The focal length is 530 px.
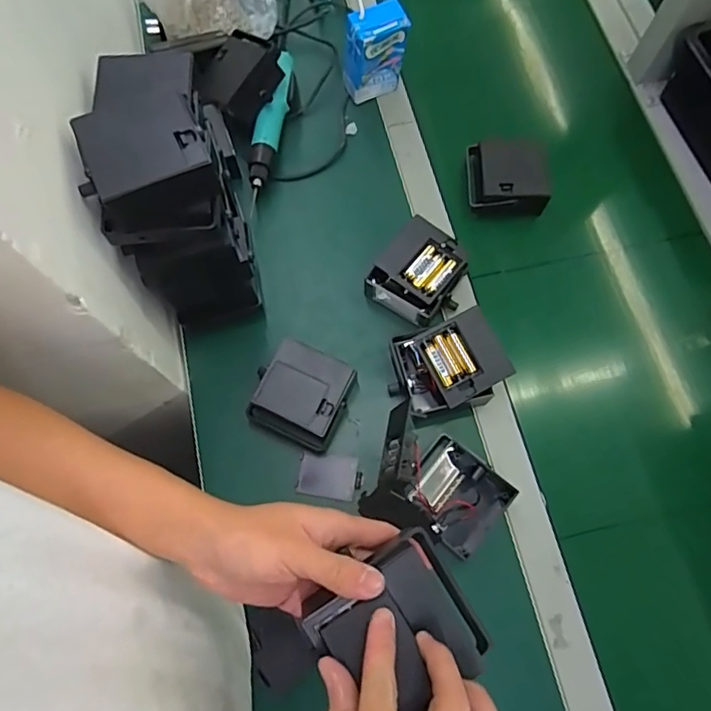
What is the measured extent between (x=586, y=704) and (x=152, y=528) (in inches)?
16.93

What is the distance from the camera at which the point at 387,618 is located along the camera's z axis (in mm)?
305

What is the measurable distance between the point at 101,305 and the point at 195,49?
46.0 cm

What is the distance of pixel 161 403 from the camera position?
2.030 feet

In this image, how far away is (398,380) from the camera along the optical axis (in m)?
0.589

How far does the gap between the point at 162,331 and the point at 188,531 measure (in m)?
0.295

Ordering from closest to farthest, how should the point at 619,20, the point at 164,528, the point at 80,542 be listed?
the point at 80,542, the point at 164,528, the point at 619,20

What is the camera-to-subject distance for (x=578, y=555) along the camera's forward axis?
29.72 inches

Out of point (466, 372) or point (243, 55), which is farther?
point (243, 55)

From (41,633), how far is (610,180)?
3.241ft

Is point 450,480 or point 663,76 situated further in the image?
point 663,76

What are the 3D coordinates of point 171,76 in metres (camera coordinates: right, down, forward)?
(-0.162, -0.245, 0.469)

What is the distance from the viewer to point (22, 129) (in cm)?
34.1

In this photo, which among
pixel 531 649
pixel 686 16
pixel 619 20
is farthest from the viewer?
pixel 619 20

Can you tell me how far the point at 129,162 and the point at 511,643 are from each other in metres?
0.547

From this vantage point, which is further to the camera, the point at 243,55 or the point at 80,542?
the point at 243,55

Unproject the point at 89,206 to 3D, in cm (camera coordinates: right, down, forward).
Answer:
(-21.3, -12.0, 42.7)

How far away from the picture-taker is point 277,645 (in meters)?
0.499

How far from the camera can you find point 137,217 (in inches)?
16.90

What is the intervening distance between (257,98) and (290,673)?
635 millimetres

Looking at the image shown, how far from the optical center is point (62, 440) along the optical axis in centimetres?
33.8

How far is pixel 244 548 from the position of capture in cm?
31.6

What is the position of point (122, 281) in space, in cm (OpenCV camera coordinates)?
(-20.4, -6.5, 46.9)
